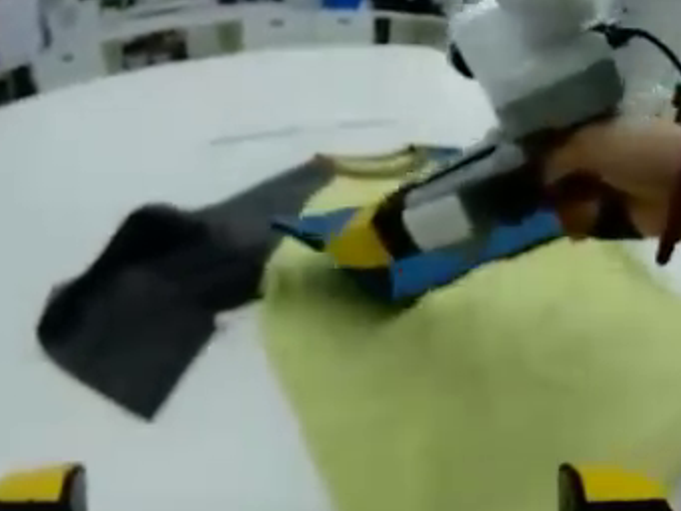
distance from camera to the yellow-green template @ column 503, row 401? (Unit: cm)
About 23.0 cm from the camera.
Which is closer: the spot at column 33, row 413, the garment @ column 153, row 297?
The spot at column 33, row 413 is closer to the camera.
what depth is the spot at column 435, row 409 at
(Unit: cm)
I'd say 22.6 cm.
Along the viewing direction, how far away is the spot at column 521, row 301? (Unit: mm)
The spot at column 521, row 301 sits about 301 mm away.
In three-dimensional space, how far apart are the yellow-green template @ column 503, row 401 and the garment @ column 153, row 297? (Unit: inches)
I'd say 9.3 in.
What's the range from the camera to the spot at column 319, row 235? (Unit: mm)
Maybe 266 mm.
